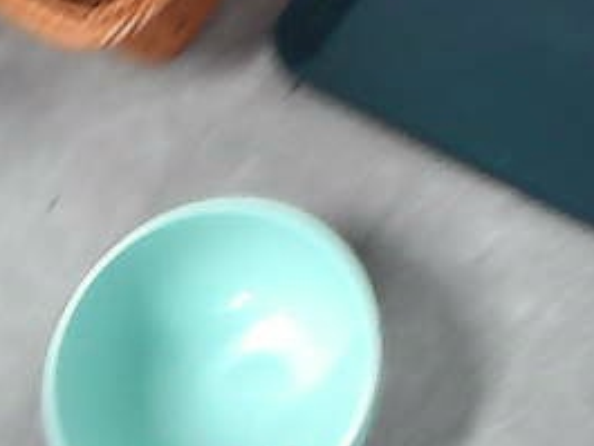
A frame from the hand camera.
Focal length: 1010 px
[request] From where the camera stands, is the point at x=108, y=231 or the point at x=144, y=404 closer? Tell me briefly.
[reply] Looks like the point at x=144, y=404.
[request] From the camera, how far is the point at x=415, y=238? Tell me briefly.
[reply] Estimated at 39.5 centimeters.
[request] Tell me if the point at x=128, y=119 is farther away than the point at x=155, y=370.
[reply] Yes.
